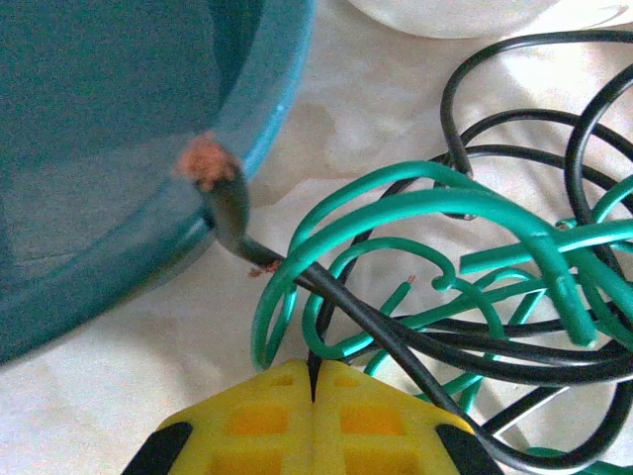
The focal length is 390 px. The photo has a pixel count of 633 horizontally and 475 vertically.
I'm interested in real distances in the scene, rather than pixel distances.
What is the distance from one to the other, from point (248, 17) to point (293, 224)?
0.06m

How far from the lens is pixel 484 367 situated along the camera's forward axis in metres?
0.07

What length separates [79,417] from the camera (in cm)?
9.2

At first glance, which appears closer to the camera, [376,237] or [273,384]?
[273,384]

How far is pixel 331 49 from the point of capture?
0.383 feet

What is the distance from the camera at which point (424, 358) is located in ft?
0.34

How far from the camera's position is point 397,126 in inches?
4.52

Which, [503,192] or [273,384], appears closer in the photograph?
[273,384]

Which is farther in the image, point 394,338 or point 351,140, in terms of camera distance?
point 351,140

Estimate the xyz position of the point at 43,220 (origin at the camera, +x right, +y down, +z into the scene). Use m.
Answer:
(-0.068, -0.005, 0.098)

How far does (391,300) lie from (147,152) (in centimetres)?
7.5

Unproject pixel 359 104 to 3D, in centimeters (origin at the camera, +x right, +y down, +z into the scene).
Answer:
(1.5, -4.0, 11.5)

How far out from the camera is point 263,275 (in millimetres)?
103

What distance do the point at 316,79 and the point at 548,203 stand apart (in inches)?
3.10

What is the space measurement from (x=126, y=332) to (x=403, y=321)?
0.227 feet

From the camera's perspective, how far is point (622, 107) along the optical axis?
125 mm

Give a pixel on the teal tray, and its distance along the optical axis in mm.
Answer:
[99,148], 102 mm

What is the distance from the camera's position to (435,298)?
107mm
